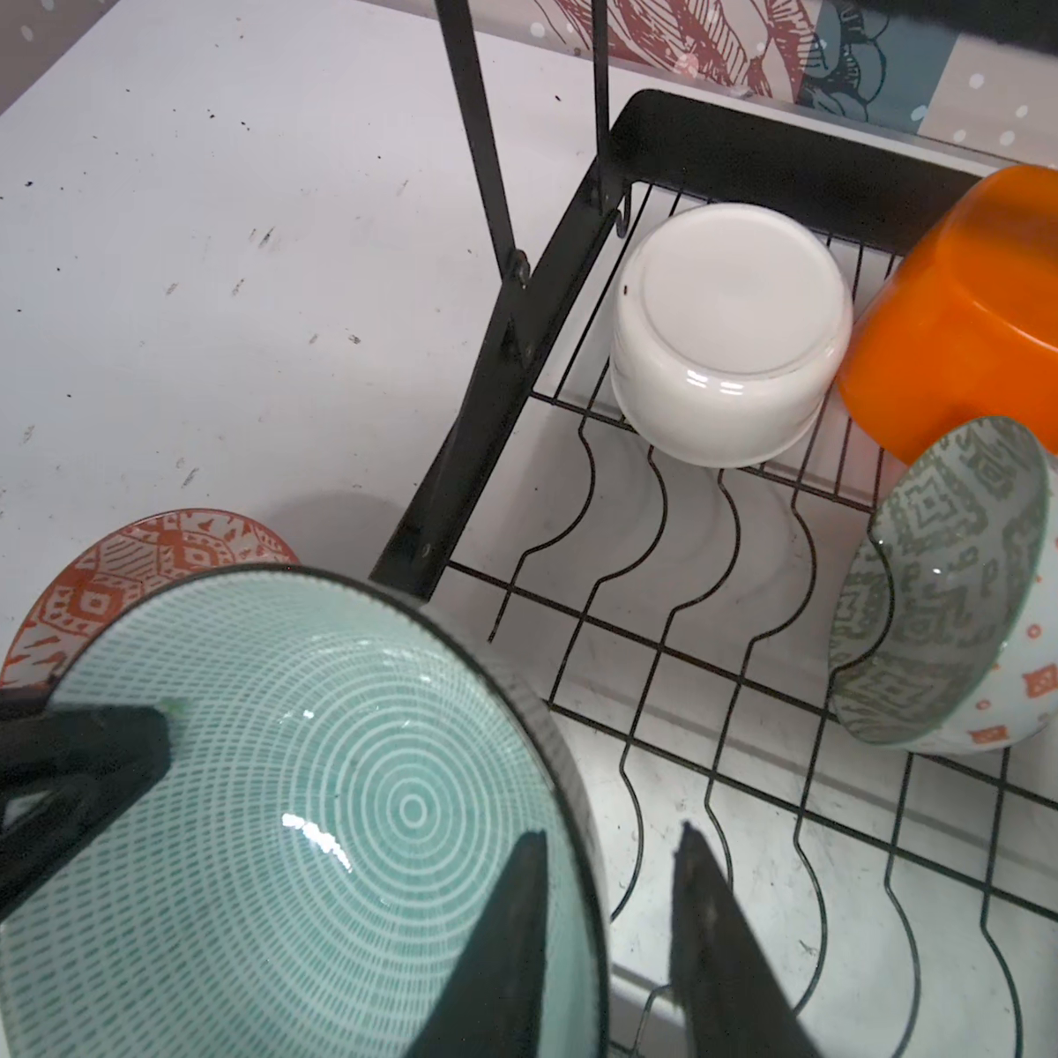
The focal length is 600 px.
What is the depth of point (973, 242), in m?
0.227
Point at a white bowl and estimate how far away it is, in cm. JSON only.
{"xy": [733, 314], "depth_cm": 24.9}
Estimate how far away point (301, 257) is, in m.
0.364
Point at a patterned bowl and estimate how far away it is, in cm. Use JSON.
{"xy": [986, 553], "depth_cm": 24.7}
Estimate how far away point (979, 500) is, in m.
0.242
